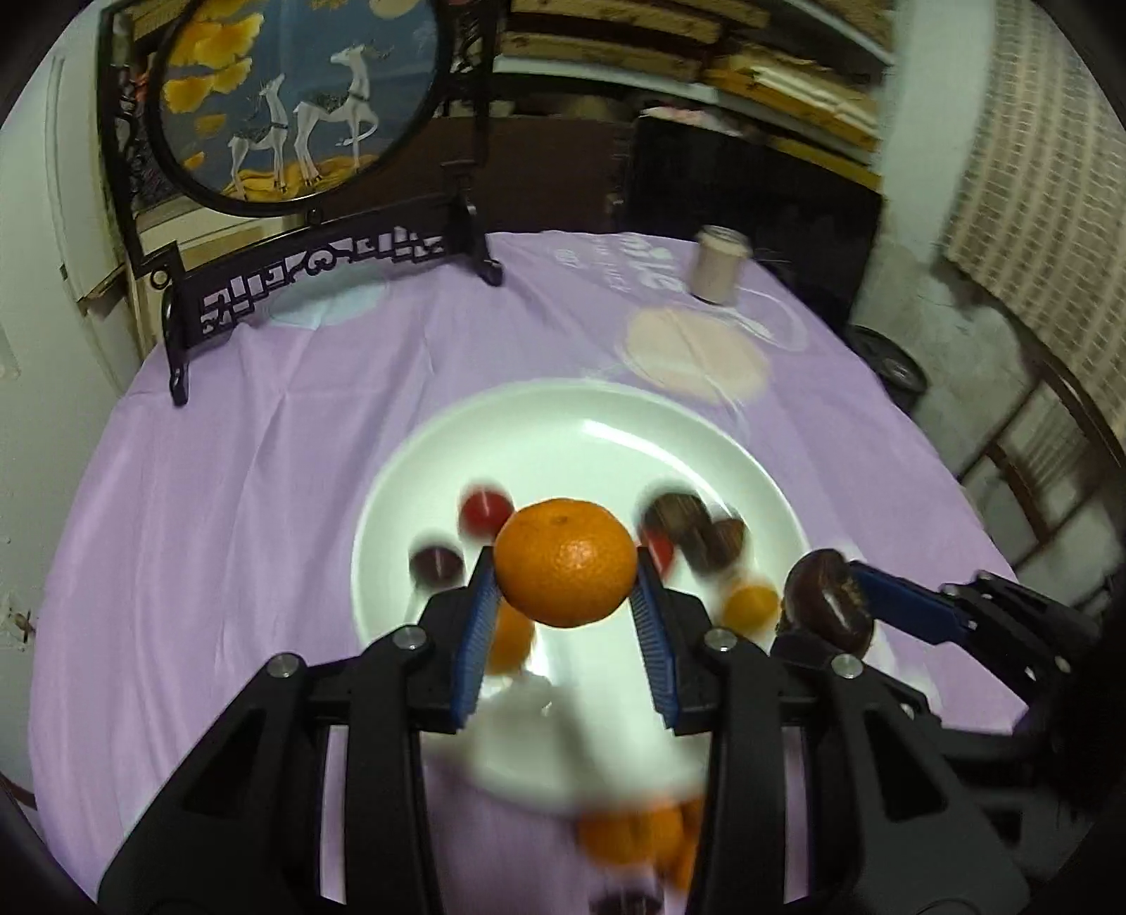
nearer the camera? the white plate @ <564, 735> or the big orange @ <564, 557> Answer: the big orange
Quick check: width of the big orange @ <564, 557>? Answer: 1.4 inches
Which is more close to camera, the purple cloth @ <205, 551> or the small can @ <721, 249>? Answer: the purple cloth
